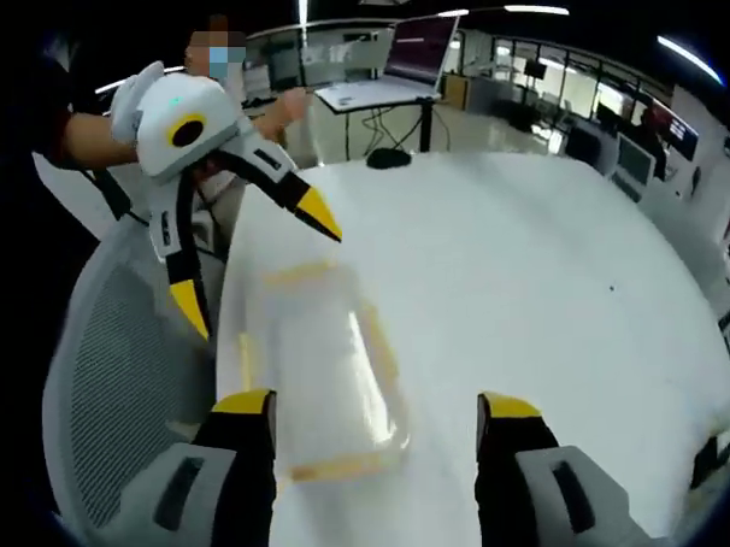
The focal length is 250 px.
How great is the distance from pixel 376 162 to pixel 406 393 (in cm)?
46.7

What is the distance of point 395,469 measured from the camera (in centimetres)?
17.2

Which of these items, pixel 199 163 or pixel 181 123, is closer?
pixel 181 123

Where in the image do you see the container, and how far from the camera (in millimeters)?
(319, 376), 236 millimeters

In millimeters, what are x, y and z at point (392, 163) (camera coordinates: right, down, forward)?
(58, -241, 520)

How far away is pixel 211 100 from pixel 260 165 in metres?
0.071

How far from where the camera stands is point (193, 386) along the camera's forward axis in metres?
0.226

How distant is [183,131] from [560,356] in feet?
1.320

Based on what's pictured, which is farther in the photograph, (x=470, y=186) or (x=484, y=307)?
(x=470, y=186)

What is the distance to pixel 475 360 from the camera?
0.770 feet

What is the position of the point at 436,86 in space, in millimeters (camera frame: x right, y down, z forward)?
(166, -448, 470)

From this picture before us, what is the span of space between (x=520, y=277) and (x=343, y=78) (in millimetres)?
5424

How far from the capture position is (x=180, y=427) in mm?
182

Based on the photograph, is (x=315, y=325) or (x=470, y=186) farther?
(x=470, y=186)

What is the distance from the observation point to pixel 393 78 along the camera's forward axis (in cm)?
61.4

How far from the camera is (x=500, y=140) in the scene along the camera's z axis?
9.013 ft

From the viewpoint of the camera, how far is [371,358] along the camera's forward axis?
24.7 centimetres

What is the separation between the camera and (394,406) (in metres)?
0.212
